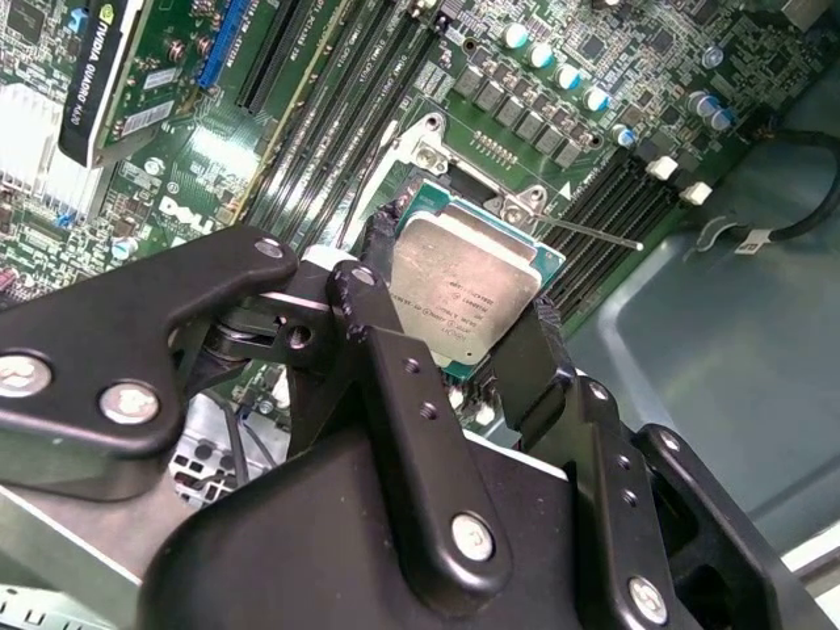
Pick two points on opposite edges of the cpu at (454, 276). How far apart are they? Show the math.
Real size ≈ 4.3 cm
Edge pixels: (395, 235), (516, 320)
Apparent size = √((516 - 395)² + (320 - 235)²) = 148 px
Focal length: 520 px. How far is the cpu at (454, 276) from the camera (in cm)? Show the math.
Depth = focal length · real size / apparent size = 520 · 4.3 / 148 = 15.1 cm
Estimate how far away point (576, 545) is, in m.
0.080
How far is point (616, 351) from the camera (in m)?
0.239
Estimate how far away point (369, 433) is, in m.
0.078
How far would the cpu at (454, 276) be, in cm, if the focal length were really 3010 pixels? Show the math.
Depth = focal length · real size / apparent size = 3010 · 4.3 / 148 = 87.5 cm
